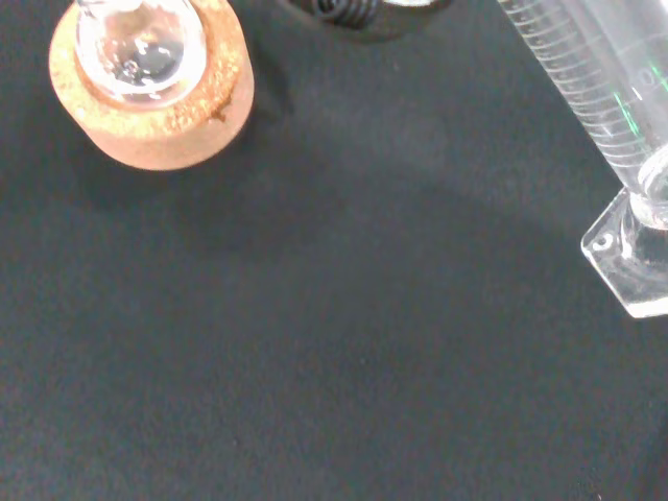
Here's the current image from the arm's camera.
> From the camera, how far is point x=442, y=243? (in inches)
10.7 in
> what depth is point x=378, y=225 at
(in inches)
10.8 in
> Please tell me the depth of point x=45, y=120 as seen from the camera. (in inches)
11.4 in
